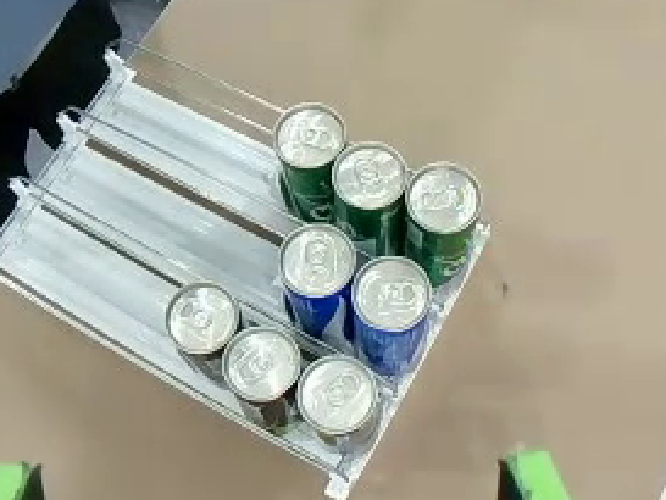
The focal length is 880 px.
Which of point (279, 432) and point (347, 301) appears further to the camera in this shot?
point (279, 432)

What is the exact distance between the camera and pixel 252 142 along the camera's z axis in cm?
76.3

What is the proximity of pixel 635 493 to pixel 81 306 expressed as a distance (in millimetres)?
477

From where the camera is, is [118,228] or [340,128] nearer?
[340,128]

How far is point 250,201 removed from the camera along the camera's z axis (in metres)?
0.744

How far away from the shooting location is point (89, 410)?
2.271ft

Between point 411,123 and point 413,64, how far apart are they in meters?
0.061

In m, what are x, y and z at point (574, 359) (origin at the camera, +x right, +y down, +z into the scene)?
(0.194, 0.089, 0.687)

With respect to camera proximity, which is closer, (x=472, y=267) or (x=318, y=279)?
(x=318, y=279)

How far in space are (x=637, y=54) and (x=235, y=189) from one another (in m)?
0.396

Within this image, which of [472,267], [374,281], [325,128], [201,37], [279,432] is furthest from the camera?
[201,37]

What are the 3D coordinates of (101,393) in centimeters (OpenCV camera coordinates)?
(-18.8, 11.9, 69.7)

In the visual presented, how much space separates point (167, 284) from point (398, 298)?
238mm

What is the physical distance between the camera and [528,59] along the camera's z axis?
78.5 cm

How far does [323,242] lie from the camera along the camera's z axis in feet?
1.906

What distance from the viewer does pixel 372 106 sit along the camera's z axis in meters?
0.775

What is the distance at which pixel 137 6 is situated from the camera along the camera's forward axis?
6.353 feet

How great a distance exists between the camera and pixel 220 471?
67.0 cm

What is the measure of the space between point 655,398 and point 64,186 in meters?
0.536

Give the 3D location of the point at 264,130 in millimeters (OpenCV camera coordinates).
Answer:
(-60, -106, 772)

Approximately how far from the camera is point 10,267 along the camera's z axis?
734 millimetres

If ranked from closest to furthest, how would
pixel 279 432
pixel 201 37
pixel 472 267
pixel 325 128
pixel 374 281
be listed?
pixel 374 281 → pixel 325 128 → pixel 279 432 → pixel 472 267 → pixel 201 37

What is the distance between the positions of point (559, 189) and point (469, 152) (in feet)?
0.278
